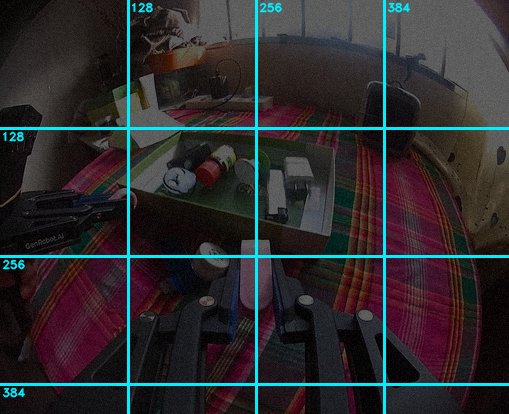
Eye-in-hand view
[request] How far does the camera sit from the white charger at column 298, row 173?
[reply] Roughly 8.5 inches from the viewpoint.
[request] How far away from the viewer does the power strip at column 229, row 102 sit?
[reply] It's about 18.1 inches away.
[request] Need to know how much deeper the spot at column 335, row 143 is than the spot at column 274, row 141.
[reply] By about 2.5 inches.
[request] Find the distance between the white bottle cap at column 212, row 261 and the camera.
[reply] Close to 5.5 inches.
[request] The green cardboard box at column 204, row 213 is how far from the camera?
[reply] The green cardboard box at column 204, row 213 sits about 6.8 inches away.
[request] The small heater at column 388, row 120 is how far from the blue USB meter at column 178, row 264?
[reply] Best guess: 15.3 inches.
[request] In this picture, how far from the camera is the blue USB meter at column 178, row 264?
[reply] The depth is 6.0 inches.
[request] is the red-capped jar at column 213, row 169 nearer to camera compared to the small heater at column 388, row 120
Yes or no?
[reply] Yes.
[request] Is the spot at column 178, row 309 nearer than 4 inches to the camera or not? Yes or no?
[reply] No.
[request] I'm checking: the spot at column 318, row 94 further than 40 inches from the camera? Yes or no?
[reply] No.
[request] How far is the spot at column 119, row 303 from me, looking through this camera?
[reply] Depth: 5.4 inches.
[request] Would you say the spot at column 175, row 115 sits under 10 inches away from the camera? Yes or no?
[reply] No.
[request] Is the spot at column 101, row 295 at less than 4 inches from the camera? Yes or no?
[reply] No.
